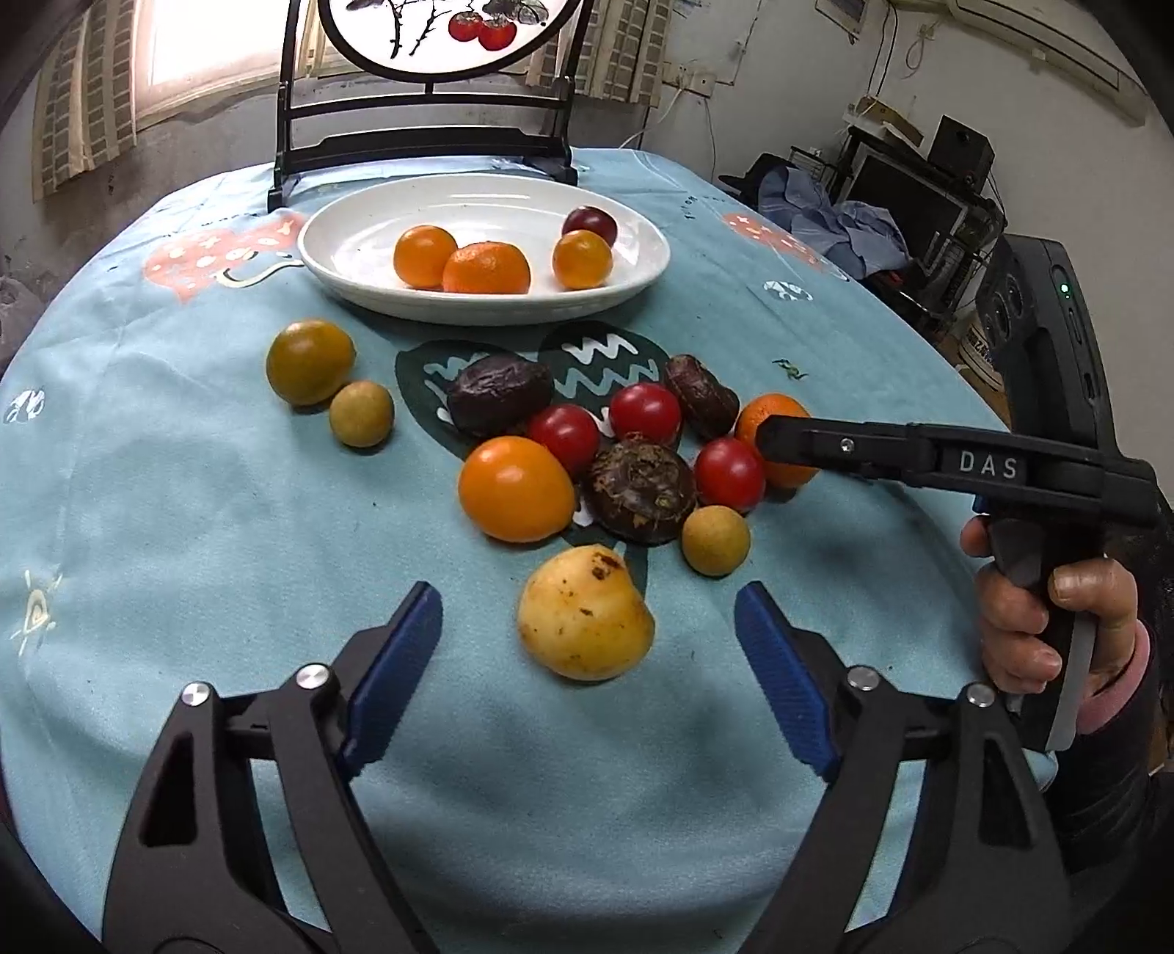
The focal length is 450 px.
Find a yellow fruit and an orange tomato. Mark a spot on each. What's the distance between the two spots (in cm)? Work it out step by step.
Yellow fruit: pixel (312, 356), depth ≈ 16.0 cm
Orange tomato: pixel (515, 488), depth ≈ 13.9 cm
Offset across the image ≈ 10.7 cm
Depth offset = 16.0 − 13.9 = 2.1 cm
Distance = √(offset across the image² + depth offset²) = √(10.7² + 2.1²) = 10.9 cm
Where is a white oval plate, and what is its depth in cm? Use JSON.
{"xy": [348, 240], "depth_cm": 26.5}
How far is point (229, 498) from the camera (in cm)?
13.5
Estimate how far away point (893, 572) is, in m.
0.176
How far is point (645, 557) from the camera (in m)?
0.161
